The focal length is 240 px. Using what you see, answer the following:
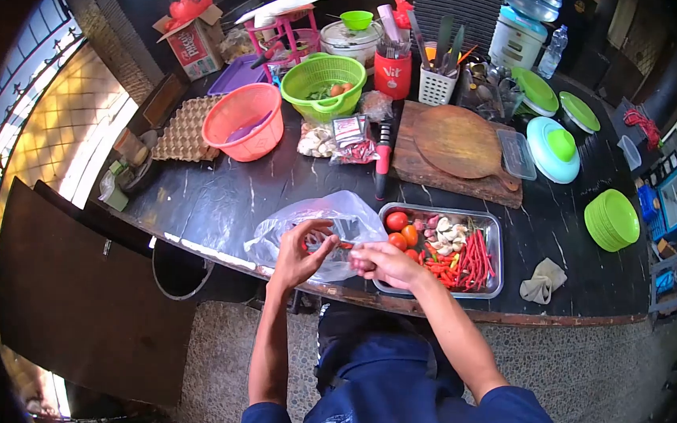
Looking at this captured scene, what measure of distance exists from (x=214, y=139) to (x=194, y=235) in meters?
0.31

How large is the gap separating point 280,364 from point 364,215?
1.078 feet

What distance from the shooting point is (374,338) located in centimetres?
50.5

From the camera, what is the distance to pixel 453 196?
22.67 inches

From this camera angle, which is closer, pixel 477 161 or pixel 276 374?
pixel 276 374

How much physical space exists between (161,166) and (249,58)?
659mm

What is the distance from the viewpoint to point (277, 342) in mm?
376

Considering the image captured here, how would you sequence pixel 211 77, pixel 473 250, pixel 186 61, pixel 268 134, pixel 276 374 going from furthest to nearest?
pixel 211 77 > pixel 186 61 > pixel 268 134 > pixel 473 250 > pixel 276 374

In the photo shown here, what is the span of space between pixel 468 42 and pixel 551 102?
411 mm

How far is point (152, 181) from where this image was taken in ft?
2.50

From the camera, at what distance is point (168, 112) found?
966 millimetres

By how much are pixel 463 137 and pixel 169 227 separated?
36.78 inches

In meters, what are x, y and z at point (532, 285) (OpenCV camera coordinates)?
(0.470, 0.179, 0.433)

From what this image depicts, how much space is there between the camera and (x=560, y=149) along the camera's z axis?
0.48 metres

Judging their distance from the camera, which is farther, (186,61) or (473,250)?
(186,61)

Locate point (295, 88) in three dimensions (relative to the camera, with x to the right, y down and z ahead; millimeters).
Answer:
(-145, -410, 732)

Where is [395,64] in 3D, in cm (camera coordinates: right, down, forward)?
(16.3, -44.1, 61.7)

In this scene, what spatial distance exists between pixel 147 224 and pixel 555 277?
4.220 feet

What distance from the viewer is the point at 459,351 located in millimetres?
345

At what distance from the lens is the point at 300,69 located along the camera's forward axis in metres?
0.70

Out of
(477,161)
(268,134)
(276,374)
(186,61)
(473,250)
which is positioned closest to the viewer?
(276,374)

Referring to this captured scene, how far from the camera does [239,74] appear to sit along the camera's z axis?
97.3 cm

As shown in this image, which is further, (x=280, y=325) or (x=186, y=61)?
(x=186, y=61)
